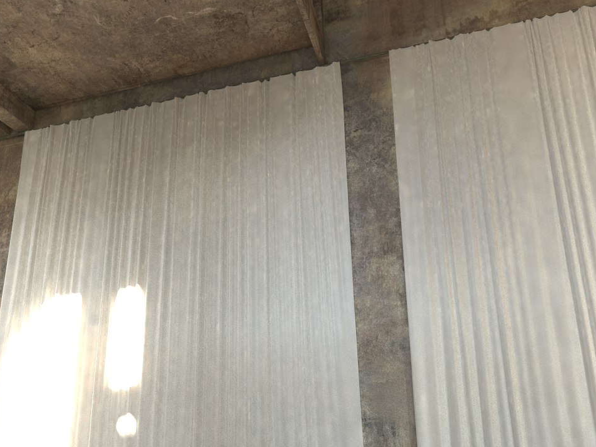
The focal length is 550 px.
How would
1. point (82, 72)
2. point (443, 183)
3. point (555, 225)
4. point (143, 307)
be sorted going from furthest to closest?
point (82, 72) → point (143, 307) → point (443, 183) → point (555, 225)

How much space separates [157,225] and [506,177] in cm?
672

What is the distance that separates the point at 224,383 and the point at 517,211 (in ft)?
19.3

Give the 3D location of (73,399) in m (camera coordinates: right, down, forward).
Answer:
(-4.37, 3.40, 10.30)

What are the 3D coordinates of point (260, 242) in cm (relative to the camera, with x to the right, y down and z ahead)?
(-71, 37, 1049)

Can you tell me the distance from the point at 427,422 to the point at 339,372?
1.63 meters

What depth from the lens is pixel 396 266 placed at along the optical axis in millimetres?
9698

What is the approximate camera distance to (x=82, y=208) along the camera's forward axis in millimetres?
12033

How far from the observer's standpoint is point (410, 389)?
8.81 m

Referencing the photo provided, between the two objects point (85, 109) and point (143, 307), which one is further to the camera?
point (85, 109)

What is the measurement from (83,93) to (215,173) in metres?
4.36

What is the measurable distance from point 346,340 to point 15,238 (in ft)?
26.0

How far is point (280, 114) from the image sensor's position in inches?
452

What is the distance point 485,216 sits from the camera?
947 cm

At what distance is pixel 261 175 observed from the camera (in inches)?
435

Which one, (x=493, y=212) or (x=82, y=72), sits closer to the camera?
(x=493, y=212)

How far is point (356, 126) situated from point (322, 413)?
5535mm

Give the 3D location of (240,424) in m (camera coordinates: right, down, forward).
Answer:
(-1.00, 3.48, 9.18)

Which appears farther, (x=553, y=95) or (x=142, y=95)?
(x=142, y=95)

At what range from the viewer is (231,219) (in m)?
10.8

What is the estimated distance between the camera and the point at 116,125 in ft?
41.5

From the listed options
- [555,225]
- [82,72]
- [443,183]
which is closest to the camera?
[555,225]

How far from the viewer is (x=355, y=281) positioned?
386 inches
